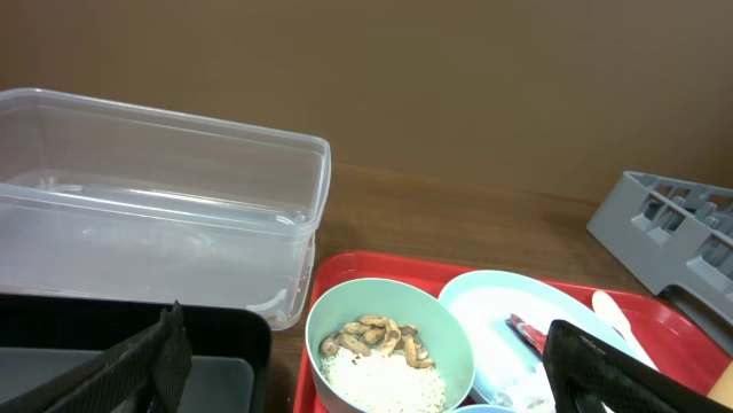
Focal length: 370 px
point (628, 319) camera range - 40.2 cm.
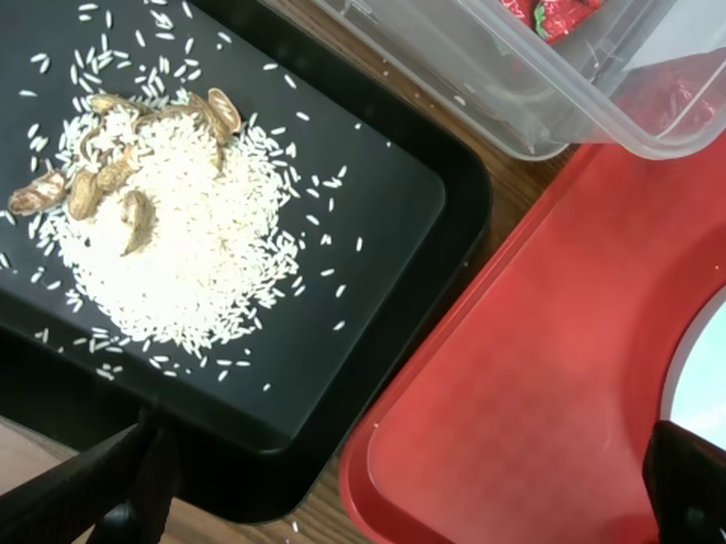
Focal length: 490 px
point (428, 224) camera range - 23.4 cm.
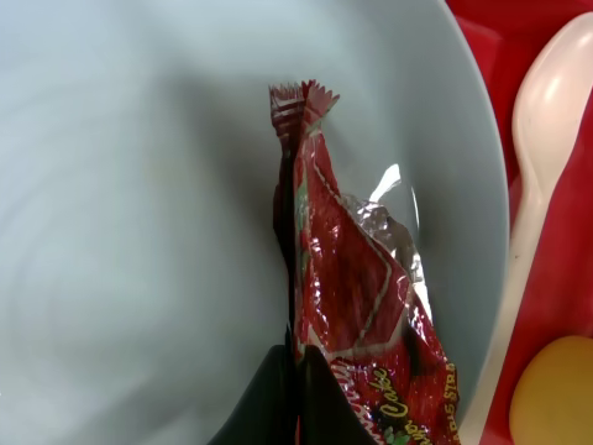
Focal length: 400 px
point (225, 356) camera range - 10.4 cm.
